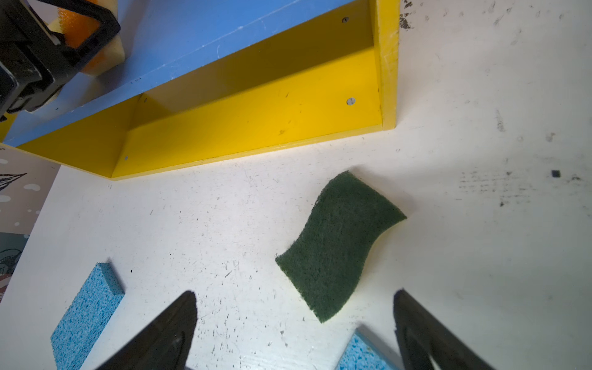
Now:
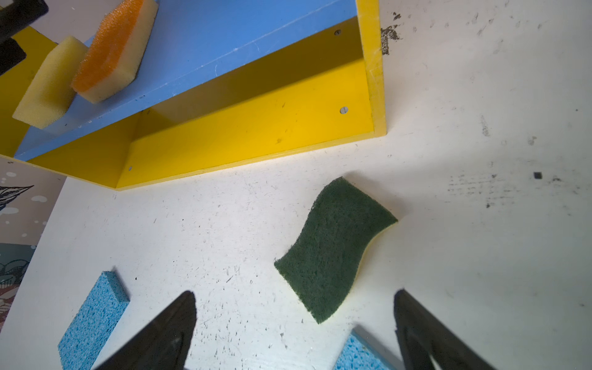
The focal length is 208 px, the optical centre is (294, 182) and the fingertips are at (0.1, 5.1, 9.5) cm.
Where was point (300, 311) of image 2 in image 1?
[301, 308]
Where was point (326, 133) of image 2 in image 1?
[332, 125]
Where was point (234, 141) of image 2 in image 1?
[235, 132]
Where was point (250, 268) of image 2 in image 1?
[250, 263]
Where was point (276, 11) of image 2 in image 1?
out of view
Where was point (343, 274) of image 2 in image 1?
[348, 272]
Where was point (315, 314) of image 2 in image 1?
[318, 312]
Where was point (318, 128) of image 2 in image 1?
[323, 119]
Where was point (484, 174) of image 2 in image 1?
[498, 171]
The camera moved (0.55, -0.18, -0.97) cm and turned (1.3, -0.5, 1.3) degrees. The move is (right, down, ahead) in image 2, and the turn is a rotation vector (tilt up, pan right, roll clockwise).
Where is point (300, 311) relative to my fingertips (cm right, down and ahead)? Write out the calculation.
Match in image 1: (301, 308)
Lens distortion: small
Corrected for the turn = (301, 308) rotated by (-1.3, 0.5, -1.3) degrees = (306, 314)
Disparity in x = 306 − 300 = 6 px, too small to triangulate
Estimated depth ≈ 20.9 cm
Right of the camera ≈ 0.6 cm
Down from the camera ≈ 12.0 cm
From the fingertips = (right, down, depth) − fingertips = (0.6, 12.0, 20.9) − (0.1, 5.1, 9.5) = (0.5, 6.9, 11.4) cm
Is that point where the fingertips would close? no
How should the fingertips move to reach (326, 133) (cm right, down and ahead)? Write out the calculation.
Match in image 1: (332, 125)
Lens distortion: small
Corrected for the turn = (332, 125) rotated by (-1.3, 0.5, -1.3) degrees = (332, 129)
Disparity in x = 332 − 326 = 6 px, too small to triangulate
Estimated depth ≈ 24.9 cm
Right of the camera ≈ 3.8 cm
Down from the camera ≈ -5.5 cm
From the fingertips = (right, down, depth) − fingertips = (3.8, -5.5, 24.9) − (0.1, 5.1, 9.5) = (3.7, -10.6, 15.4) cm
Is that point where the fingertips would close? no
